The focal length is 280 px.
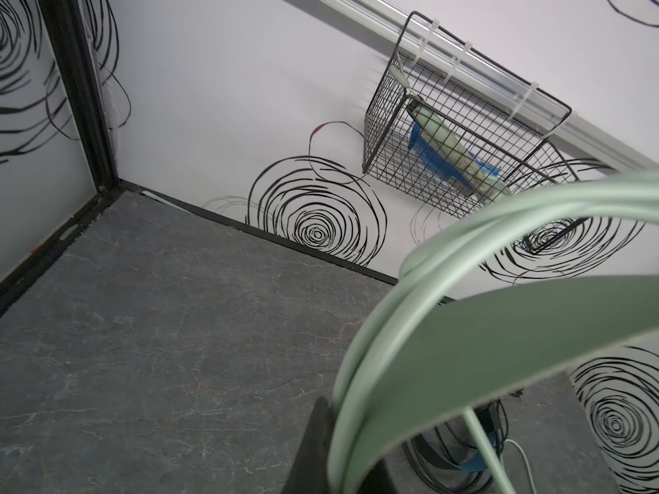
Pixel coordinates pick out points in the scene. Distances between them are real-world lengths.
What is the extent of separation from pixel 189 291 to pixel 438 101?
48.5 cm

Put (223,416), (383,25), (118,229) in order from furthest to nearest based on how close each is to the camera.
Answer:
(118,229) → (223,416) → (383,25)

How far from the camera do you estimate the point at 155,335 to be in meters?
0.418

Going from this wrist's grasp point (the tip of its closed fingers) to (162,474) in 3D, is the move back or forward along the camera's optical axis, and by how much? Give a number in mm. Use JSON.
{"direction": "forward", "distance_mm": 239}

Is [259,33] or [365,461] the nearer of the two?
[365,461]

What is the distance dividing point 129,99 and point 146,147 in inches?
3.09

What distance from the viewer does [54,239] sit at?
0.487 m

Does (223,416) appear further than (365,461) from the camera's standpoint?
Yes

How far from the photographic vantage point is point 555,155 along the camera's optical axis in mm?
456

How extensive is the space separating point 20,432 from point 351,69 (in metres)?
0.589

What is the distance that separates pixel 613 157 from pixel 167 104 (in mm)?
733

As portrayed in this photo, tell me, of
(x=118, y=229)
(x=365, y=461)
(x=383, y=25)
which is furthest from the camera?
(x=118, y=229)

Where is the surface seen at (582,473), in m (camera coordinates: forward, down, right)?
(0.530, 0.428, 0.513)

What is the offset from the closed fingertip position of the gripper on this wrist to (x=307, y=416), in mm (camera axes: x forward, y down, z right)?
(330, 193, -35)

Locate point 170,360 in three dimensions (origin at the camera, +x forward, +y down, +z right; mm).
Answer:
(407, 155, -230)

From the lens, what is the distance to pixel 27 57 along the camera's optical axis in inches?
15.10

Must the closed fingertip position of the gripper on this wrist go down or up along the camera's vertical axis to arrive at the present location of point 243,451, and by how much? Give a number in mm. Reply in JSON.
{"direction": "down", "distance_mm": 206}

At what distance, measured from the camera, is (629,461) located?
0.576 metres

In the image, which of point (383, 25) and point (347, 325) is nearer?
point (383, 25)

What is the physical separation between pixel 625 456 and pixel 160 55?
117.9 centimetres

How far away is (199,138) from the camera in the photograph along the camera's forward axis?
20.74 inches

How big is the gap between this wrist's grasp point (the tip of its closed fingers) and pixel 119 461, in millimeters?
387

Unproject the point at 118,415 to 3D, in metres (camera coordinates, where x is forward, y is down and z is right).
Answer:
(0.352, 0.198, -0.264)

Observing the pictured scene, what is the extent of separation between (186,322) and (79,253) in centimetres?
19.8

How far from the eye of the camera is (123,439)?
0.340 metres

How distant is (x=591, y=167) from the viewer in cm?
46.1

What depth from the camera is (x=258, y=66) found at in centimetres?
43.2
